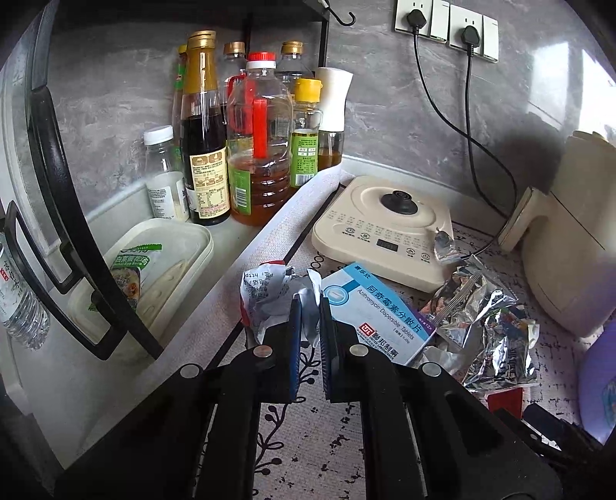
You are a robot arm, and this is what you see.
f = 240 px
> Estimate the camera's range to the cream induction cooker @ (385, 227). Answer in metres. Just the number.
0.277
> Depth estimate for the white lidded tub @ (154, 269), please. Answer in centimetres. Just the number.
20.1
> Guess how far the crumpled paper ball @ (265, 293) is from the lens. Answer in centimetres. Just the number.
14.6
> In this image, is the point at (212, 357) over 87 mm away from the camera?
yes
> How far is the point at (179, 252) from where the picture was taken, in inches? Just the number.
9.1
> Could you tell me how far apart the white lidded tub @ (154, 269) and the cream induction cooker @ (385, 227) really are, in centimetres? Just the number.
26.3
